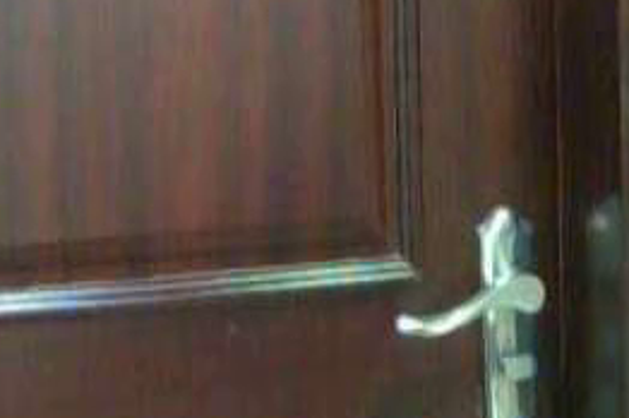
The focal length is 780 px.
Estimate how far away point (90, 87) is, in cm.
63.6
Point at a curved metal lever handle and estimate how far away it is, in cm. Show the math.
Pixel: (519, 294)
Endpoints: (396, 326), (543, 289)
Apparent size = sqrt((543 - 396)**2 + (326 - 289)**2) = 152 px
Physical size ~ 11.5 cm
Distance = focal length * physical size / apparent size = 780 * 11.5 / 152 = 59.0 cm
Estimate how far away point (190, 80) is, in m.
0.637
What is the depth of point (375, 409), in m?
0.648
